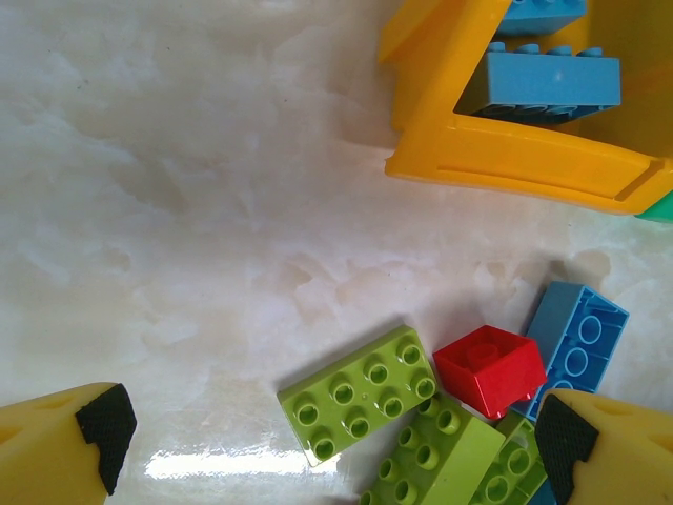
Along the gripper's axis, how far is the flat green brick @ 357,394 ahead of the jaws (centimetres)? A rough figure will do. Number only.
6

If you want to line up with the small red brick @ 489,369, is it a left or a right move?
right

how far forward must the claw go to be level with the small red brick @ 489,369
Give it in centimetres. A rough figure will do. Number only.
6

How far is the blue brick @ 576,342 from me, looking through this camera (centimetres)? A rough figure will do. Number only.
19

gripper has to go left to reach the blue brick @ 576,342?
No

distance left right from fingers to the flat green brick @ 357,394 (centimetres)? A rough figure will do.
1 right

